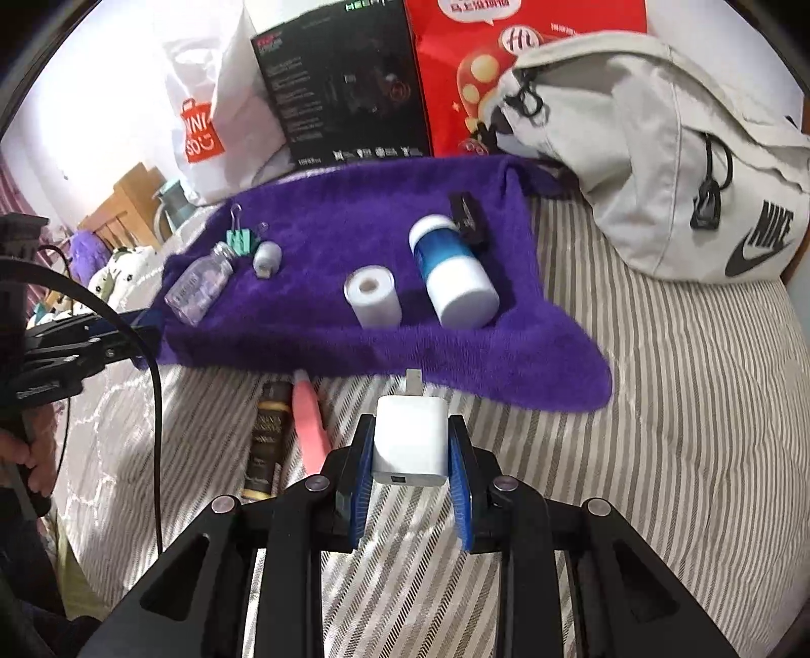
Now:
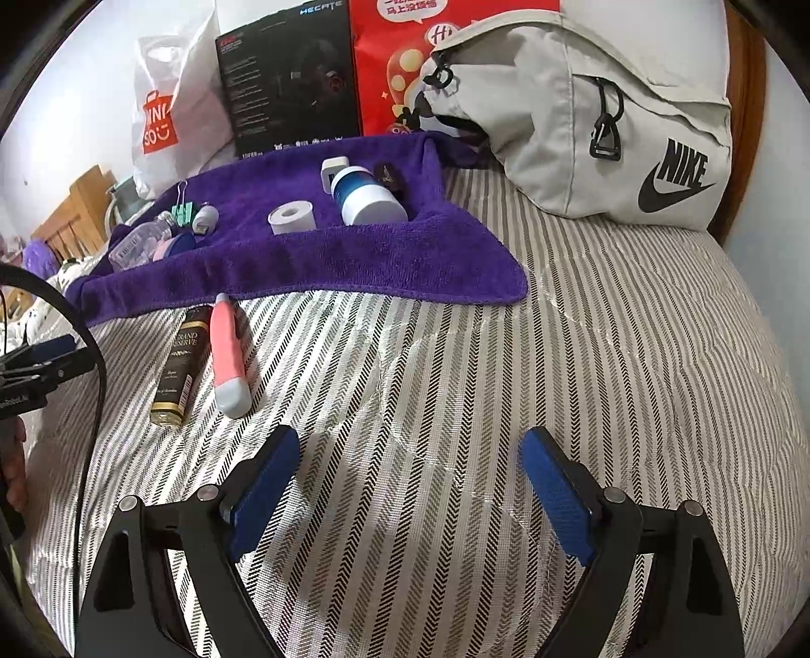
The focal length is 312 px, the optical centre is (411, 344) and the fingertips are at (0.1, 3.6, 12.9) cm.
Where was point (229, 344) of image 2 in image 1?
[315, 432]
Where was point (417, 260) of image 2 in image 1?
[512, 372]
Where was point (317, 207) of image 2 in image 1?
[391, 253]
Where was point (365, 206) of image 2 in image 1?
[457, 296]
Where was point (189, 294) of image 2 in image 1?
[264, 364]
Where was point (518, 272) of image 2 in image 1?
[606, 377]
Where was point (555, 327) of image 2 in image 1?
[629, 436]
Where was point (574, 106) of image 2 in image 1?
[680, 165]
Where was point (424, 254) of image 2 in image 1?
[520, 367]
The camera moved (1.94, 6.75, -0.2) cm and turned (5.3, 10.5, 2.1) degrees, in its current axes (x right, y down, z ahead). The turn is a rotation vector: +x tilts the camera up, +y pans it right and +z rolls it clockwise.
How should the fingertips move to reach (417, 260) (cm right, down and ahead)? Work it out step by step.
Same point in image 1: (512, 372)
Lens distortion: small
With the camera's turn undone = (512, 372) rotated by (-5.3, -10.5, -2.1) degrees = (454, 397)
Parallax in y = 397 − 260 = 137 px
Pixels from centre = 397 − 344 = 53 px
Depth = (focal length × move down − pixels from centre × move ahead) / parallax = (312 × 6.75 − 53 × (-0.2)) / 137 = (2106 − (-10.6)) / 137 = 2116.6 / 137 = 15.4 cm
Right of the camera = (x − centre x) × depth / focal length = (417 − 411) × 15.4 / 312 = 0.3 cm
Down from the camera = (y − centre y) × depth / focal length = (260 − 344) × 15.4 / 312 = -4.1 cm
From the fingertips = (right, down, depth) − fingertips = (0.3, -4.1, 15.4) − (0.1, 3.6, 12.9) = (0.2, -7.7, 2.5) cm
Between the fingers? no
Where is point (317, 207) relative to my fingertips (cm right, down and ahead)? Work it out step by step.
Same point in image 1: (391, 253)
Lens distortion: too large to triangulate
Depth ≈ 23.7 cm
Right of the camera ≈ -7.9 cm
Down from the camera ≈ -11.5 cm
From the fingertips = (right, down, depth) − fingertips = (-7.9, -11.5, 23.7) − (0.1, 3.6, 12.9) = (-8.0, -15.1, 10.8) cm
Between the fingers? no
